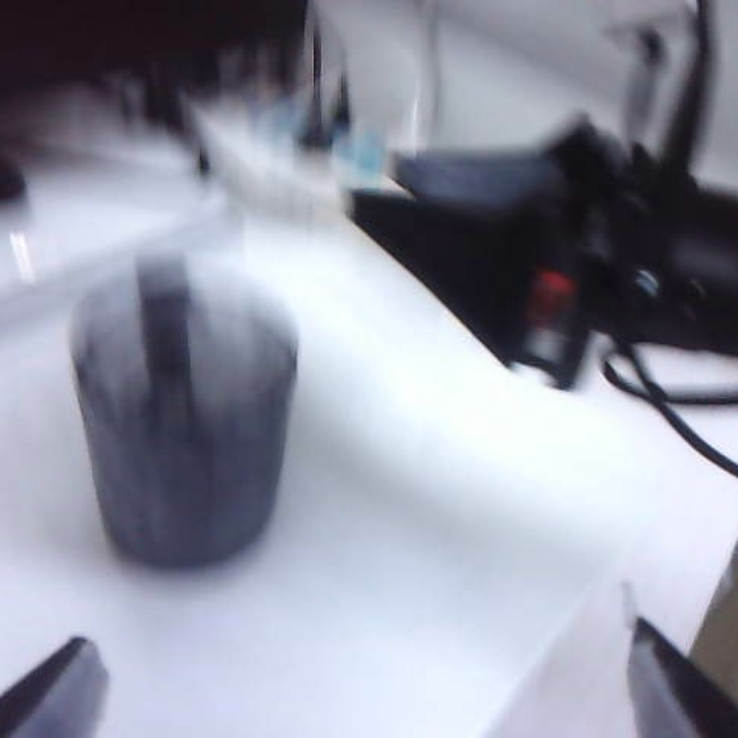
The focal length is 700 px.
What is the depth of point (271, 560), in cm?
30.9
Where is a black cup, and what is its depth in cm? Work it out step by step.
Location: (185, 423)
Opposite edges: (78, 405), (286, 424)
Size in the image = √((286 - 78)² + (424 - 405)²) = 209 px
True size ≈ 7.4 cm
Distance from the camera = focal length · true size / size in the image = 700 · 7.4 / 209 = 24.8 cm
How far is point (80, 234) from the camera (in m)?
0.43
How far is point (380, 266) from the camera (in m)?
0.49
